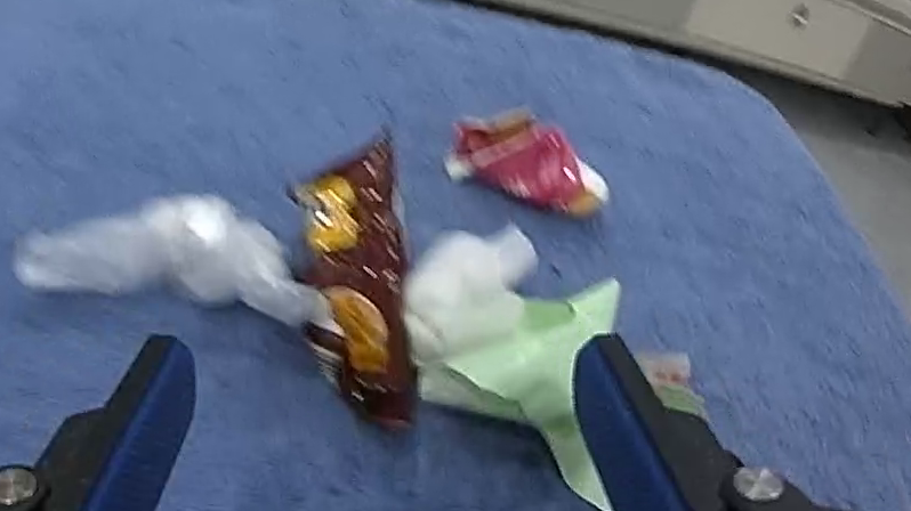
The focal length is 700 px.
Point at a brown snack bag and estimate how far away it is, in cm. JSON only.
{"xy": [354, 248], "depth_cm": 23.0}
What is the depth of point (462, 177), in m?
0.334
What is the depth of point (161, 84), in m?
0.334
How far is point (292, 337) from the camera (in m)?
0.241
